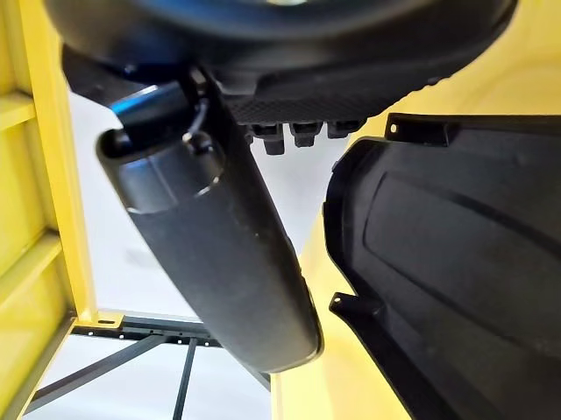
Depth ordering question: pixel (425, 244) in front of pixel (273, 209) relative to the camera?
no
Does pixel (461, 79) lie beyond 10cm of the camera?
yes
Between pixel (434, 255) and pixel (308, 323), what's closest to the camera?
pixel (308, 323)
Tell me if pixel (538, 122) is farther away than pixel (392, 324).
no
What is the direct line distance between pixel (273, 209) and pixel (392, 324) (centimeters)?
about 13cm
